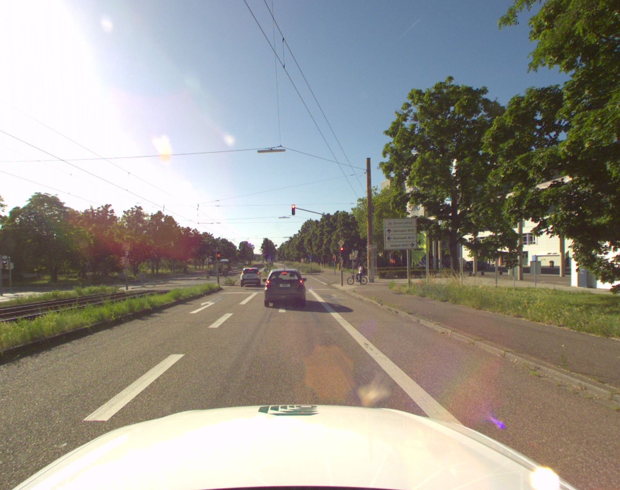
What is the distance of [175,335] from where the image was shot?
7.87 meters

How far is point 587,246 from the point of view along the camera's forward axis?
32.8 ft

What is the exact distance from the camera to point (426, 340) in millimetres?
7467

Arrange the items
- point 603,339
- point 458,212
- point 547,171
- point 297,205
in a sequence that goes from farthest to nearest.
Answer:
point 297,205 → point 458,212 → point 547,171 → point 603,339

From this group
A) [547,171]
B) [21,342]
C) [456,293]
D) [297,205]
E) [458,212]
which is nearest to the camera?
[21,342]

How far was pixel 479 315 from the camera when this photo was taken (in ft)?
34.8

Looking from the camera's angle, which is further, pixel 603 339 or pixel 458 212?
pixel 458 212

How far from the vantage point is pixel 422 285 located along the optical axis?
690 inches

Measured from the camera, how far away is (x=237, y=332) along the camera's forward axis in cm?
822

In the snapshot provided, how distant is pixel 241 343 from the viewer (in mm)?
7062

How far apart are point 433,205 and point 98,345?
65.4 ft

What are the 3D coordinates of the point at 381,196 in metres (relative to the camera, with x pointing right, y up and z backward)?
(13.33, 9.00, -70.69)

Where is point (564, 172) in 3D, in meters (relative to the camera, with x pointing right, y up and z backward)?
(7.08, 1.97, -10.78)

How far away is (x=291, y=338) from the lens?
25.0 feet

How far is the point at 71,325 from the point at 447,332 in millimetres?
8839

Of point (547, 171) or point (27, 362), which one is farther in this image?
point (547, 171)

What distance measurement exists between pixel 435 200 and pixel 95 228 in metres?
46.8

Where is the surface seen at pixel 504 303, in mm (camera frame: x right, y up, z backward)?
(5972, -1806, -11478)

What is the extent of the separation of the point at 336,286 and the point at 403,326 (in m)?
20.1

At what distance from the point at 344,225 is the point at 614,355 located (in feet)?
196

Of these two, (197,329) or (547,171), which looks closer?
(197,329)

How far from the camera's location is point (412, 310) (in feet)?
38.9

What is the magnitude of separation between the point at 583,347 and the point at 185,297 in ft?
49.6
